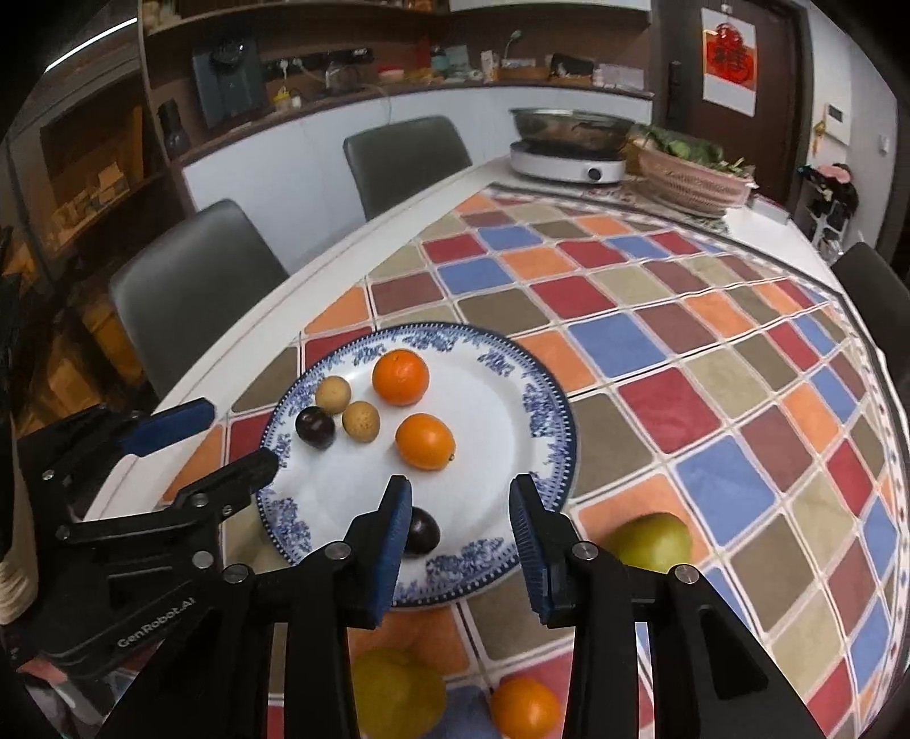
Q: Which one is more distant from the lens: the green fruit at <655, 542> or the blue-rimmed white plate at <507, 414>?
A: the blue-rimmed white plate
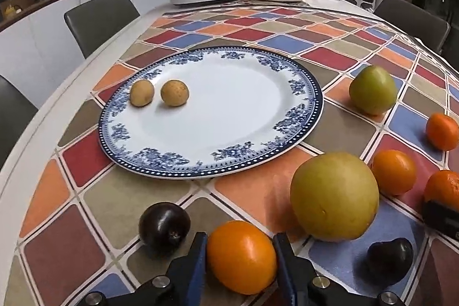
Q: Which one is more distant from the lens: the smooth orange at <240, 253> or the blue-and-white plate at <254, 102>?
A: the blue-and-white plate
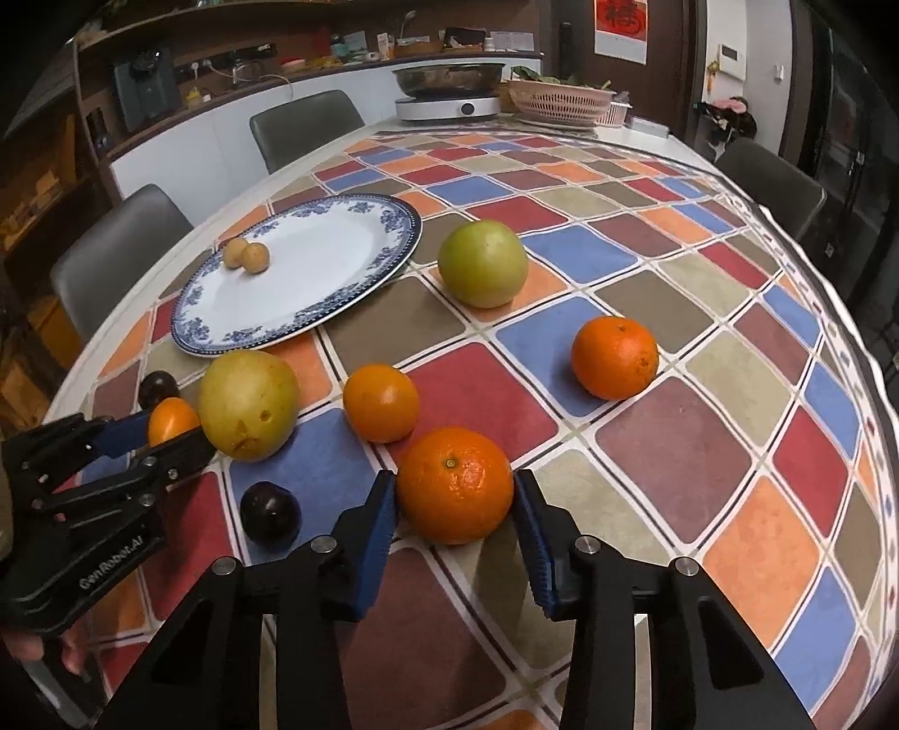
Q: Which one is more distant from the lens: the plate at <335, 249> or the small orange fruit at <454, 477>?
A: the plate
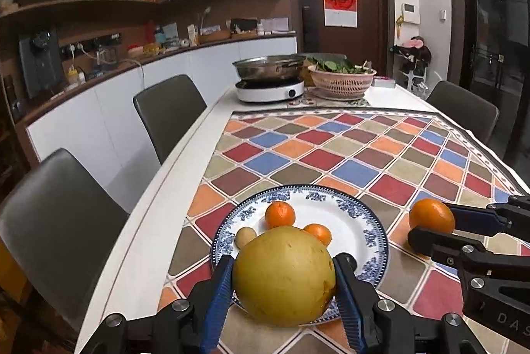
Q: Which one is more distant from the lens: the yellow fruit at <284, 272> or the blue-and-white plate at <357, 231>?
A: the blue-and-white plate
